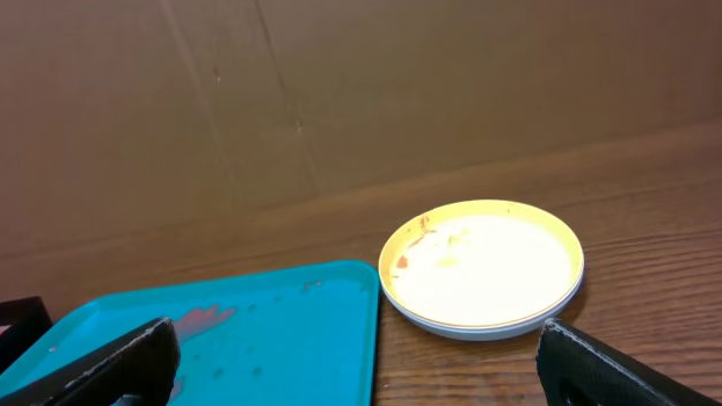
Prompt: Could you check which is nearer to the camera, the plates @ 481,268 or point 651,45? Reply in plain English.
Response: Between the plates @ 481,268 and point 651,45, the one that comes first in depth is the plates @ 481,268.

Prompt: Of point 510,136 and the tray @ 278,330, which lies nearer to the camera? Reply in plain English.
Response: Comparing point 510,136 with the tray @ 278,330, the nearer to the camera is the tray @ 278,330.

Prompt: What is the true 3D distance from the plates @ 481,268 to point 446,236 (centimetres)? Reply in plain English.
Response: The straight-line distance between the plates @ 481,268 and point 446,236 is 6.4 cm.

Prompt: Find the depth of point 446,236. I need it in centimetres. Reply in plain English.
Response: The camera sees point 446,236 at a depth of 42.3 cm.

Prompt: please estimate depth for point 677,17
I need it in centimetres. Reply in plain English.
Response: The image puts point 677,17 at a depth of 48.8 cm.

